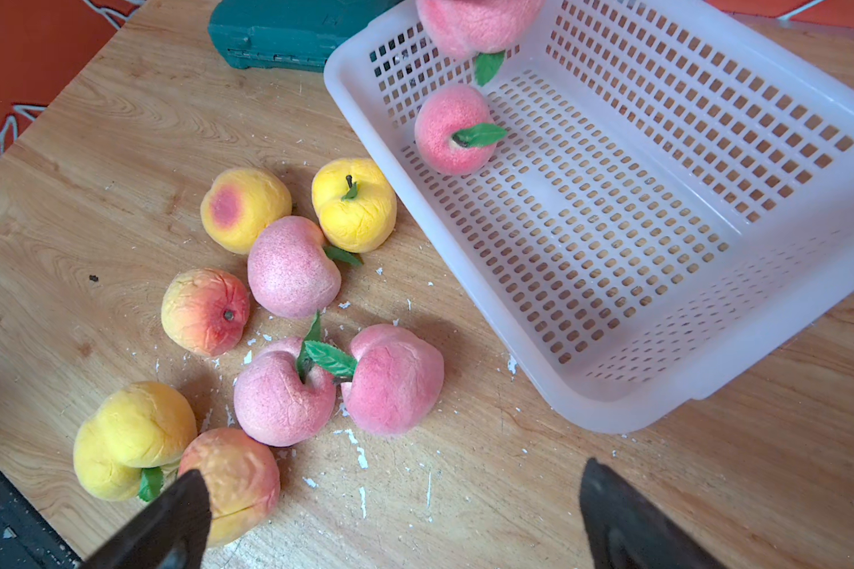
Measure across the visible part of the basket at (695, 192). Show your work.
Real span ≈ 26.9 cm
Edge pixels: (452, 272), (772, 42)
Apparent span = √((772 - 452)² + (272 - 42)²) = 394 px
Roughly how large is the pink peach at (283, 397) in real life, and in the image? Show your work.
Real span ≈ 6.7 cm
Edge pixels: (252, 361), (315, 435)
Apparent span = √((315 - 252)² + (435 - 361)²) = 97 px
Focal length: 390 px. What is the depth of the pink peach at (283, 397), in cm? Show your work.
Distance = focal length · real span / apparent span = 390 · 6.7 / 97 = 26.9 cm
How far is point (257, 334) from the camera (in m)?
0.366
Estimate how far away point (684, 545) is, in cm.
6.8
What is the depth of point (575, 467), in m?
0.279
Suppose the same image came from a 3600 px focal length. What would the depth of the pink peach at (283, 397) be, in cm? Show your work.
Distance = focal length · real span / apparent span = 3600 · 6.7 / 97 = 248.7 cm
